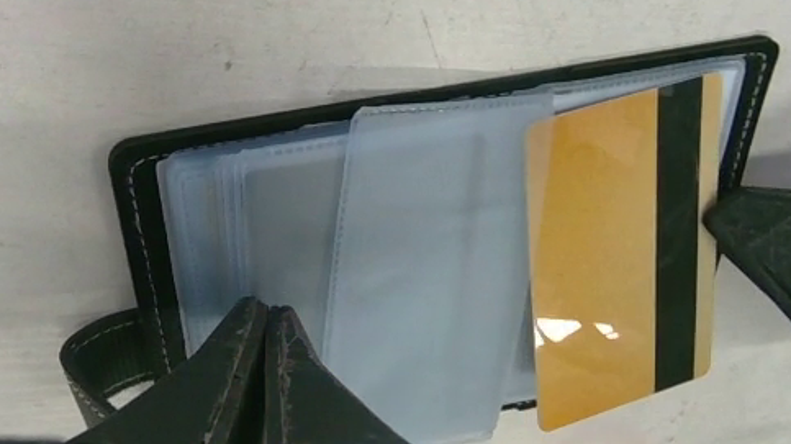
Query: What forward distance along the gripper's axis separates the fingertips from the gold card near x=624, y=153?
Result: Still 0.041 m.
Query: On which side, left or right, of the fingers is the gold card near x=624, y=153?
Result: It's right for the gold card near x=624, y=153.
